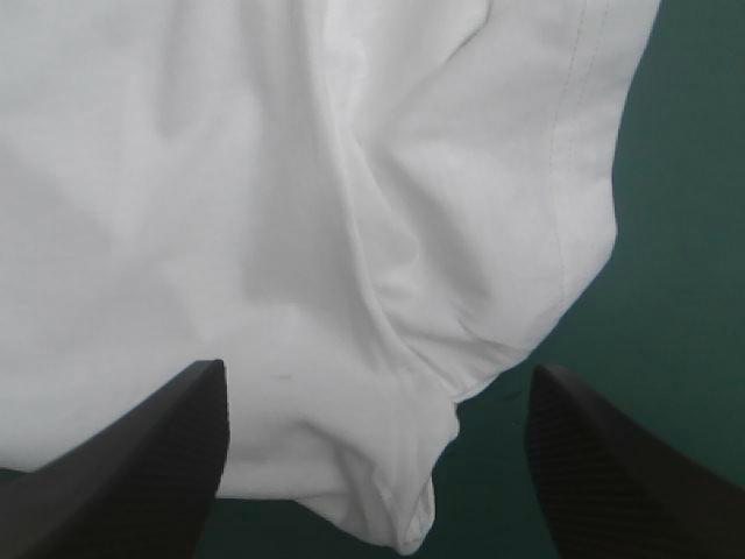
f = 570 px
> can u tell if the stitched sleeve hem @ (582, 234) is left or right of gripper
right
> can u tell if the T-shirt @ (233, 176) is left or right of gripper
left
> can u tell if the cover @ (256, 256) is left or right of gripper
left
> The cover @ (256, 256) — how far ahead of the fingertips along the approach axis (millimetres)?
roughly 94 millimetres
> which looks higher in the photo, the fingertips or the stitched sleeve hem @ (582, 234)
the stitched sleeve hem @ (582, 234)
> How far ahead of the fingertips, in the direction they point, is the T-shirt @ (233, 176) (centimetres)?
roughly 10.1 centimetres
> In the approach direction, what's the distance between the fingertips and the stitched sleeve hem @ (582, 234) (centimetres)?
roughly 8.5 centimetres
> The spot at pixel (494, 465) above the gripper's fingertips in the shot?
no
